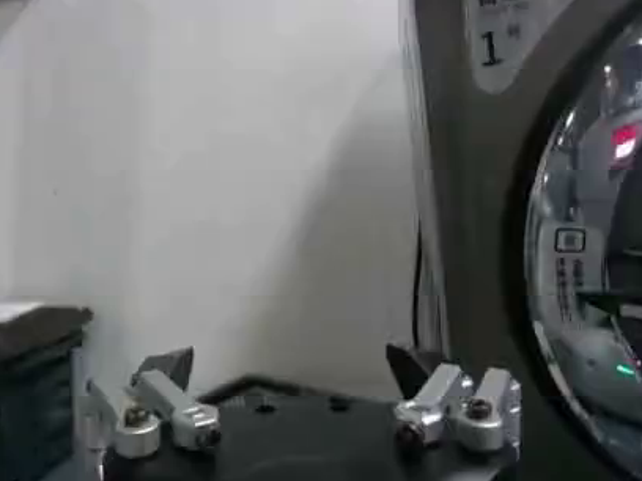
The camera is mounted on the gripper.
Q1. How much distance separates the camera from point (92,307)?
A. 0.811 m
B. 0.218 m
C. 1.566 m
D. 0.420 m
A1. C. 1.566 m

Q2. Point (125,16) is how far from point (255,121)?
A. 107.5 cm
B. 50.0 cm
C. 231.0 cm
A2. B. 50.0 cm

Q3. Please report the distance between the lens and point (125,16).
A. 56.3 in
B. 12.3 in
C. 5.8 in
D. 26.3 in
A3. A. 56.3 in

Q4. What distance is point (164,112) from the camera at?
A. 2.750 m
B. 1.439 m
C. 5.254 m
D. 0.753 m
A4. B. 1.439 m

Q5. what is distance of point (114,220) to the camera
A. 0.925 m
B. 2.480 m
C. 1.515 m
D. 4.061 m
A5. C. 1.515 m

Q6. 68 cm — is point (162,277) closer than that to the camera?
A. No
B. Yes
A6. A. No

